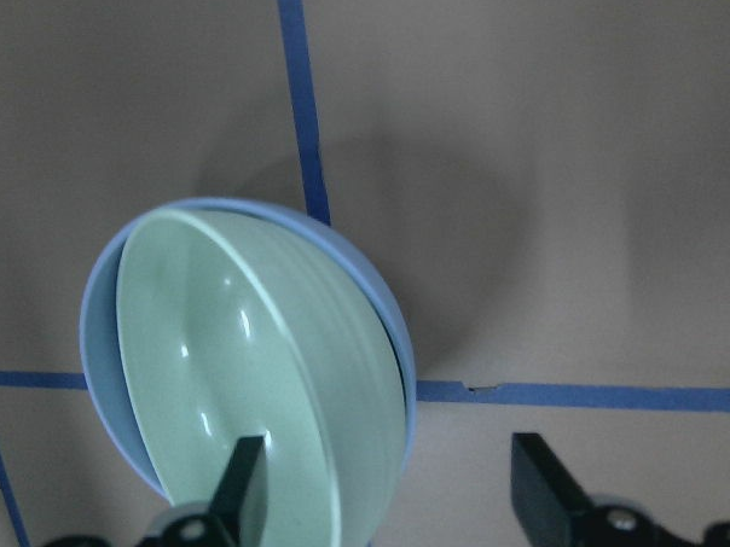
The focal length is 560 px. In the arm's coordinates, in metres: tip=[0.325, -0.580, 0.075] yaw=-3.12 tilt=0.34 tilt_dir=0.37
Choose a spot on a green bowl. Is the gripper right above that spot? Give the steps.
Green bowl: at (235, 366)
Where the gripper would land: (389, 456)
Error right in the picture ≈ -0.084 m
Error up in the picture ≈ -0.006 m (as if seen from straight overhead; perspective puts the point's pixel above the landing spot)
Picture right, in the arm's axes = (cos(yaw), sin(yaw)) = (cos(-3.12), sin(-3.12)) = (-1.000, -0.022)
Picture up, in the arm's axes = (-sin(yaw), cos(yaw)) = (0.022, -1.000)
Move = error right · picture right + error up · picture up = -0.084 · (-1.000, -0.022) + (-0.006) · (0.022, -1.000) = (0.084, 0.008) m
New position = tip + move = (0.325, -0.580) + (0.084, 0.008) = (0.409, -0.572) m
Distance to move = √(0.084² + 0.008²) = 0.084 m
Lined up (within 0.02 m)? 0.084 ≥ 0.02, so no
